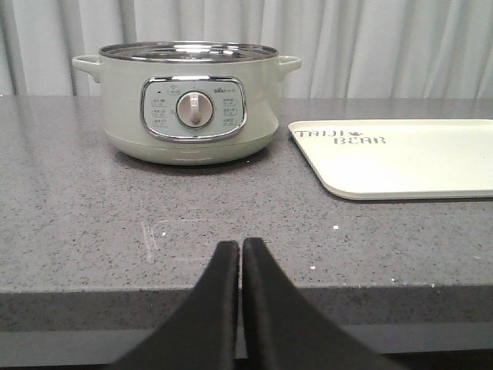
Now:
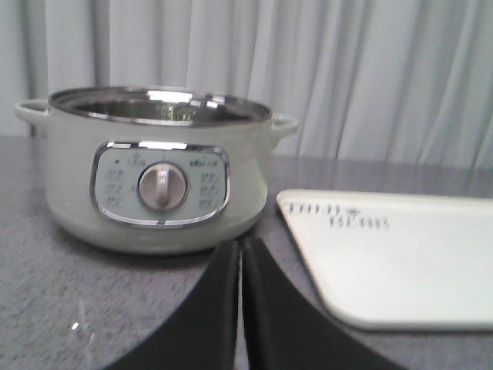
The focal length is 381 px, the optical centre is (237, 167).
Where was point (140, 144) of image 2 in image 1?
[174, 78]
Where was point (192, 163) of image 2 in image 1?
[215, 90]
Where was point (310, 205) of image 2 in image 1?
[317, 132]
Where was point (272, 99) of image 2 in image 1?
[283, 46]
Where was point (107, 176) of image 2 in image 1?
[152, 103]
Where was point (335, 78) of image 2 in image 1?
[341, 21]
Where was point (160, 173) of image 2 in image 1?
[192, 99]
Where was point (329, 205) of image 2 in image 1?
[334, 131]
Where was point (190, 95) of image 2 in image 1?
[209, 47]
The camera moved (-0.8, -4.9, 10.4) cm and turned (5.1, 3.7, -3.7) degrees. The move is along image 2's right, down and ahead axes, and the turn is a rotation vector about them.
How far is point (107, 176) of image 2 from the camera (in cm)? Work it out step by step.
Same point in image 1: (152, 103)
Lens distortion: small
Without the rotation = (152, 103) rotated by (-5.1, -3.7, 3.7) degrees = (130, 131)
Parallax in y = 131 − 176 = -45 px
Pixels from centre = 131 − 167 = -36 px
Depth = (focal length × move down − pixels from centre × move ahead) / parallax = (381 × (-4.9) − (-36) × 10.4) / (-45) = (-1866.9 − (-374.4)) / (-45) = -1492.5 / (-45) = 33.2 cm
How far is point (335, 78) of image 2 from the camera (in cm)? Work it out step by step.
Same point in image 1: (341, 21)
Lens distortion: small
Without the rotation = (341, 21) rotated by (-5.1, -3.7, 3.7) degrees = (320, 66)
Parallax in x = 320 − 335 = -15 px
Pixels from centre = 320 − 237 = 83 px
Depth = (focal length × move right − pixels from centre × move ahead) / parallax = (381 × (-0.8) − 83 × 10.4) / (-15) = (-304.8 − 863.2) / (-15) = -1168 / (-15) = 77.9 cm
